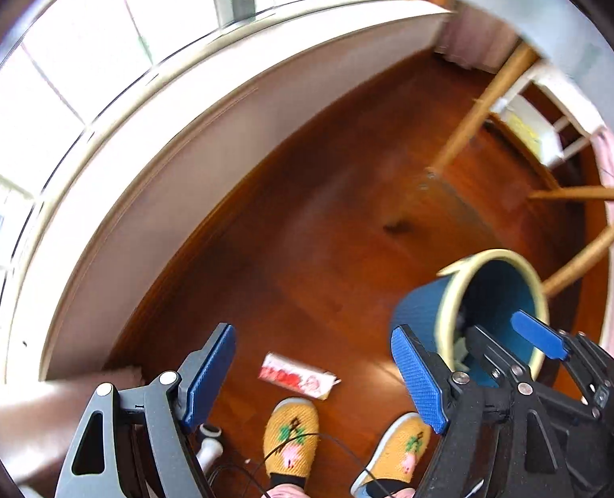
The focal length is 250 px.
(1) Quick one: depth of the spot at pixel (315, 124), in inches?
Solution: 21.4 in
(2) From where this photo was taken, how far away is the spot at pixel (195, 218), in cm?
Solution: 41.0 cm
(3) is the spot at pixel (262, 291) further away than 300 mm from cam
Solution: Yes
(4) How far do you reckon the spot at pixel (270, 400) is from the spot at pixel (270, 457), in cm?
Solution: 13.0 cm
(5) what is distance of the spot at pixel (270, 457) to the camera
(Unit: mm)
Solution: 343 mm
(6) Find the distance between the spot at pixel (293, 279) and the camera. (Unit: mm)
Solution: 512 mm
